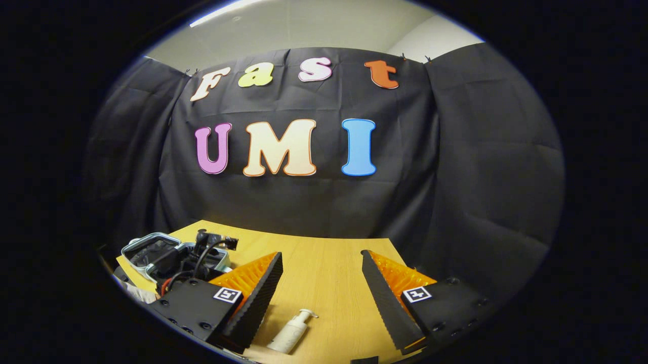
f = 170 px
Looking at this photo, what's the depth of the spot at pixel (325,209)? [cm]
~85.7 cm
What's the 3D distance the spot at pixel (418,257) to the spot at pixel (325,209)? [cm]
~72.6 cm
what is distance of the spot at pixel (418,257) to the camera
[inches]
~33.4 in
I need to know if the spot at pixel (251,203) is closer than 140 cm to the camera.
yes
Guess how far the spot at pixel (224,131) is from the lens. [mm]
~824 mm
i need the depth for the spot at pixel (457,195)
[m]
~0.634 m
